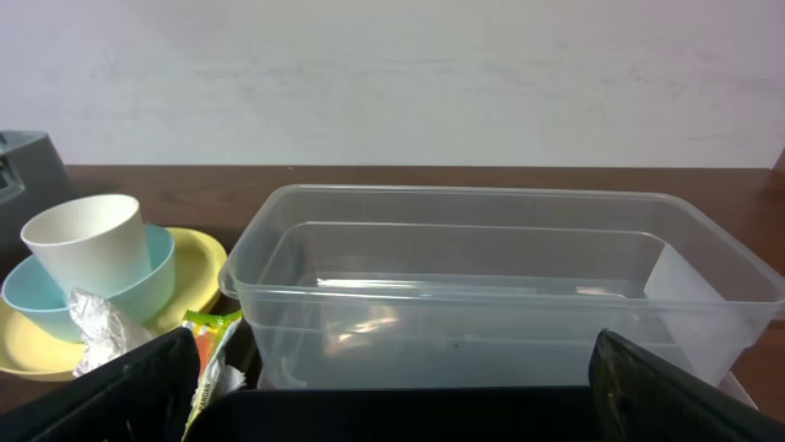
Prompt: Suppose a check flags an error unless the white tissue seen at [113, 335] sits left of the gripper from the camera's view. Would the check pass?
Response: yes

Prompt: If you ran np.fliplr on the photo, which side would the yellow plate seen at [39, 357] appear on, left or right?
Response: right

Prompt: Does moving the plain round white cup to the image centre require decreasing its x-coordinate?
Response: no

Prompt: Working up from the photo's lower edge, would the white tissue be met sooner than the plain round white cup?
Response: yes

